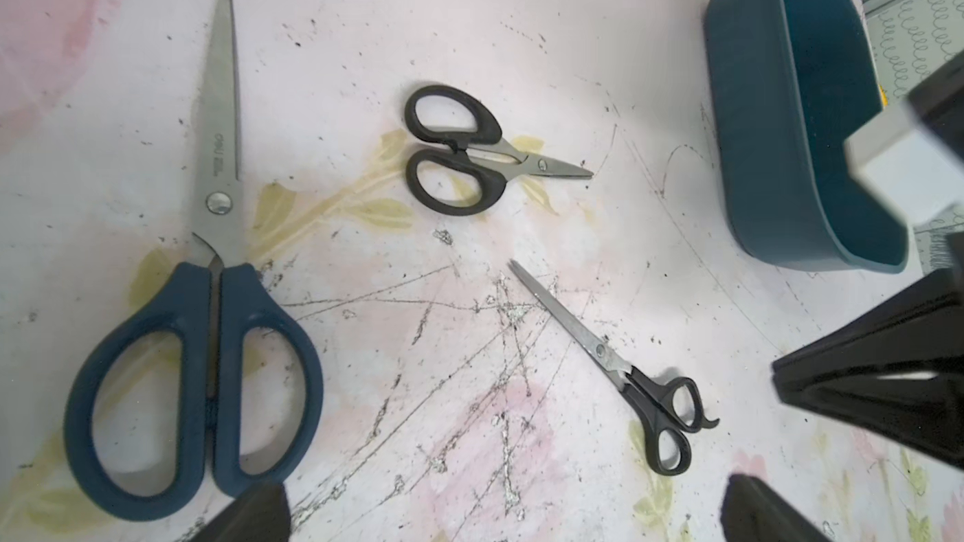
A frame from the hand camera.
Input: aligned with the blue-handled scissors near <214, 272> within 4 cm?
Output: Nope
